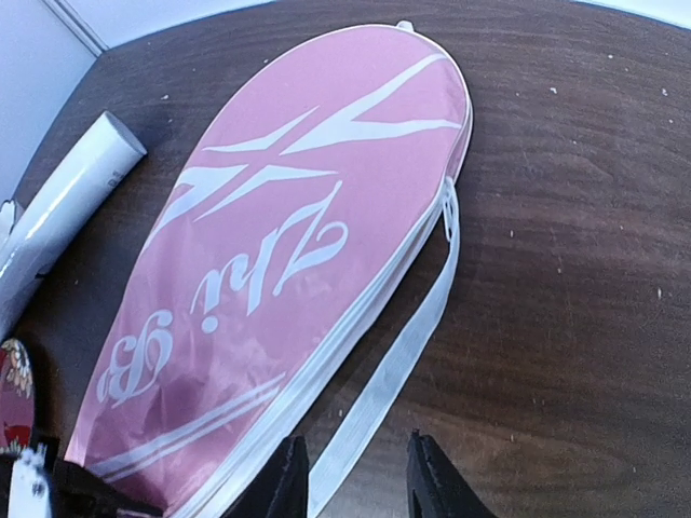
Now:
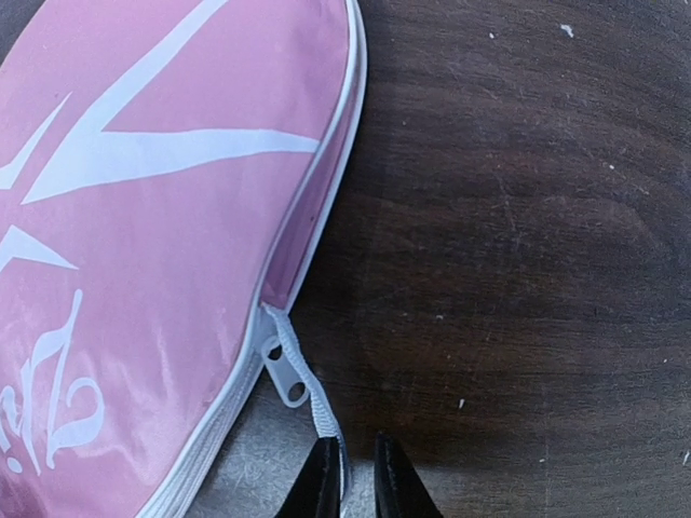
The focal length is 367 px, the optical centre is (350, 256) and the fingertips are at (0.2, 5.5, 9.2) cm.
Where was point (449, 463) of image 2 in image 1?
[508, 265]
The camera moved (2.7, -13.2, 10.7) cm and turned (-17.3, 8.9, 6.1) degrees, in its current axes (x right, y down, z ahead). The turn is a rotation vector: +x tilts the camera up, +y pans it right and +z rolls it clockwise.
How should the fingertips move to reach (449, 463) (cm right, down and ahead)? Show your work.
In image 1: (508, 265)
Lens distortion: too large to triangulate
Depth by eye: about 10.1 cm
Right of the camera: about 3.1 cm
Down from the camera: about 6.6 cm
Offset = (right, down, depth) - fingertips = (3.1, 6.6, 10.1) - (0.2, 5.5, 9.2) = (2.9, 1.1, 0.9) cm
Between the fingers? maybe
